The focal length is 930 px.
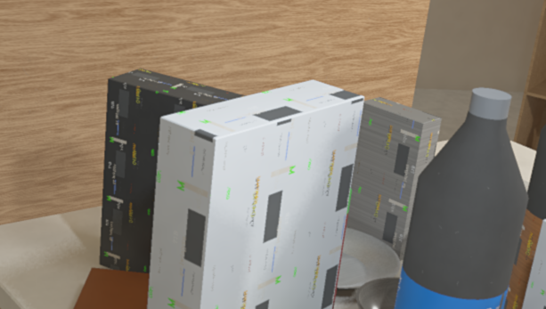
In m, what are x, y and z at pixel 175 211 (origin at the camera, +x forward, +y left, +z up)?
(0.704, 0.074, -0.043)

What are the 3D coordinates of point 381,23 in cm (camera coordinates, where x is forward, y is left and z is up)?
(168.2, -19.6, 23.6)

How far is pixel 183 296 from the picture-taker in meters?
0.718

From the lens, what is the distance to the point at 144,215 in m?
0.988

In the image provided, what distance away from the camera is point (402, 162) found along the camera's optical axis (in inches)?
43.19

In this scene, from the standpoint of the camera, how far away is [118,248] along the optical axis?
101.8cm

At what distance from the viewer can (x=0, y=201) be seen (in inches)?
52.10

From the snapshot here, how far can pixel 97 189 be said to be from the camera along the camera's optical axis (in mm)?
1420

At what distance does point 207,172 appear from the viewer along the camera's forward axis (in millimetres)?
672

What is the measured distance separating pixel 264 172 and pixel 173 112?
242 millimetres

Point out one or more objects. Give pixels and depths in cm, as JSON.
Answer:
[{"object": "bottle", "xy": [459, 253], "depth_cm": 71.6}, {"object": "box", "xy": [111, 307], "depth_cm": 91.1}]

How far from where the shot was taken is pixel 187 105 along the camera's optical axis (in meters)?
0.925

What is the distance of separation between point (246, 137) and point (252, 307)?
16.0 cm

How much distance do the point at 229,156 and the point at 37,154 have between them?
0.724 meters
